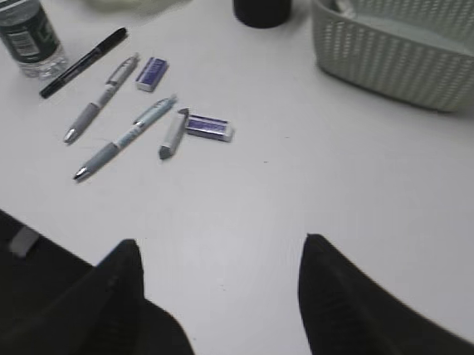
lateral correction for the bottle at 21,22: Left.
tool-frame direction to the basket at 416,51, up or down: Up.
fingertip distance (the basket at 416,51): 34.7 centimetres.
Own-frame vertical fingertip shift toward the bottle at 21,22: Up.
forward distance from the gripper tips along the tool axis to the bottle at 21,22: 36.2 centimetres.
